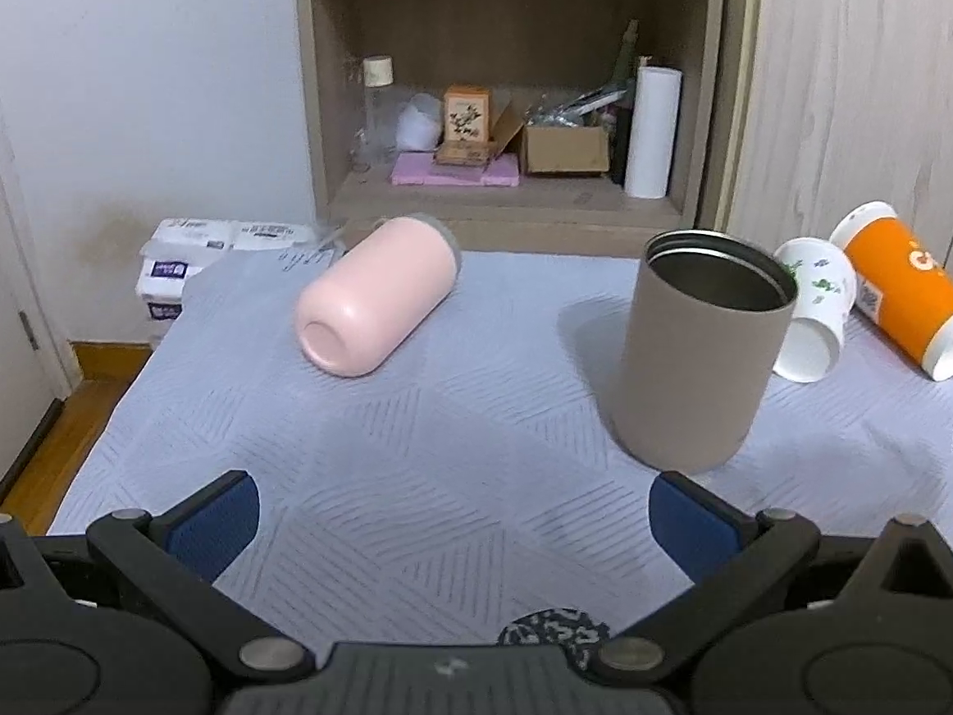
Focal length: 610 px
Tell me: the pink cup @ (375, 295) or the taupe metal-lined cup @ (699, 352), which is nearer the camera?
The taupe metal-lined cup

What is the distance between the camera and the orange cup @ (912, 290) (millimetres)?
339mm

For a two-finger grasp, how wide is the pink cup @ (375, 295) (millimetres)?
60mm

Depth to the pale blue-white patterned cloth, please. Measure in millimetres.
300mm

